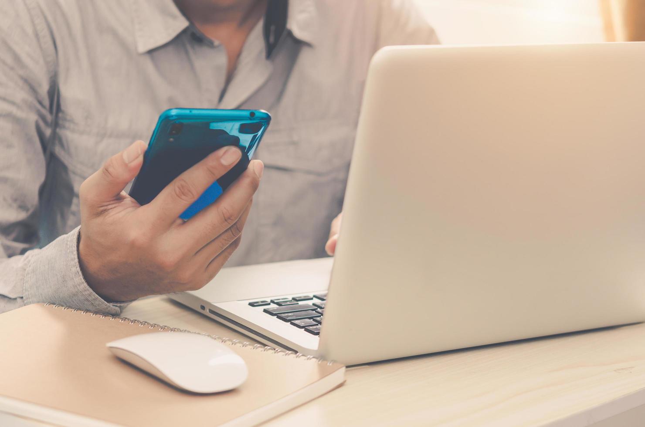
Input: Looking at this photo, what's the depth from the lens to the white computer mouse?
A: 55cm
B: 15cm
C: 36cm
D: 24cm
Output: A
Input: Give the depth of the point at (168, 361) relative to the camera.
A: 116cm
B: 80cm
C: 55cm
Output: C
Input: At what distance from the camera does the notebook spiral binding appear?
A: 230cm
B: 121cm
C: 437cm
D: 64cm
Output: D
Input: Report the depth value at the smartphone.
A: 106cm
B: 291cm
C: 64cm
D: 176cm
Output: C
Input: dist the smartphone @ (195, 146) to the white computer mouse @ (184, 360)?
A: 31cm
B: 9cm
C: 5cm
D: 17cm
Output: D
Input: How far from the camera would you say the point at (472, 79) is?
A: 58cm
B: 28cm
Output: A
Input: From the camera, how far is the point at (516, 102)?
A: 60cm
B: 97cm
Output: A
